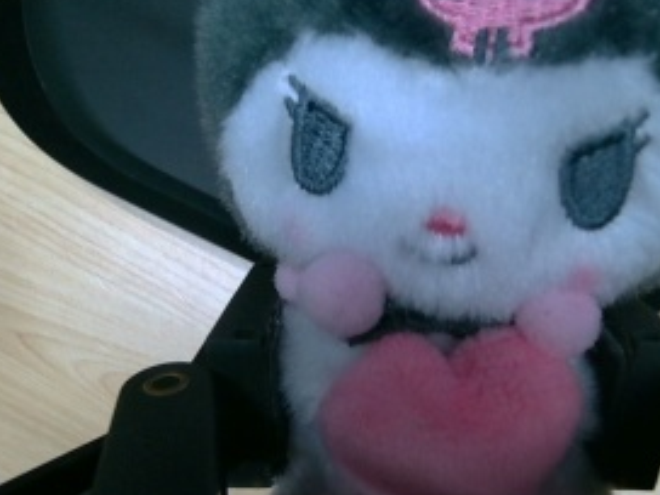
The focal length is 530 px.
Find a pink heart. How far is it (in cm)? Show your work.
Position in the image: (452, 423)
Edges: (366, 354), (545, 474)
Span in pixels = √((545 − 366)² + (474 − 354)²) = 216 px
Actual span ≈ 2.8 cm
Depth = focal length × actual span ÷ span in pixels = 530 × 2.8 ÷ 216 = 6.9 cm
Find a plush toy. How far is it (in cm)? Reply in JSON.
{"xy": [462, 212], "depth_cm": 6.4}
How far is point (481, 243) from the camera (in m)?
0.07
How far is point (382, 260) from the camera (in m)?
0.07
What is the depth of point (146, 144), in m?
0.23
